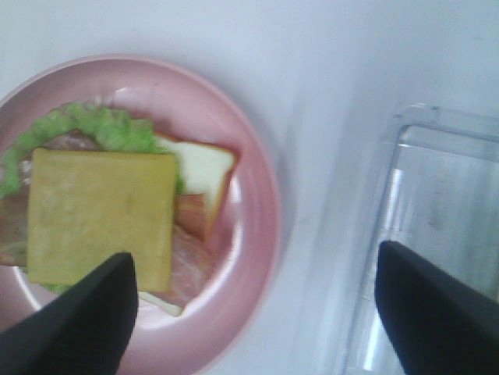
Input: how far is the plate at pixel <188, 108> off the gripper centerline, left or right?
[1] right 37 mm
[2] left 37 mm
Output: [2] left 37 mm
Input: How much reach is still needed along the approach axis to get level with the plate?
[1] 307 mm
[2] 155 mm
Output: [2] 155 mm
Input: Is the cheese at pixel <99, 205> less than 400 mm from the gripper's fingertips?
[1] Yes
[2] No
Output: [1] Yes
